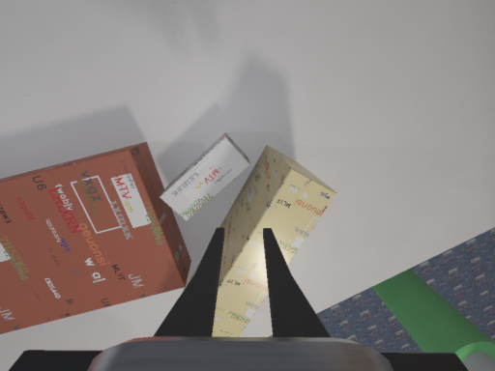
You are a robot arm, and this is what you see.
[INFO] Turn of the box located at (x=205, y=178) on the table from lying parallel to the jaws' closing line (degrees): 42°
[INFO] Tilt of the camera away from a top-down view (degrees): 19°
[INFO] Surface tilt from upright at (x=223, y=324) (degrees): 90°
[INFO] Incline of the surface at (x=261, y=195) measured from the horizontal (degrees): 90°
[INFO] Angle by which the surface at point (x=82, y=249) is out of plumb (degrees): 90°
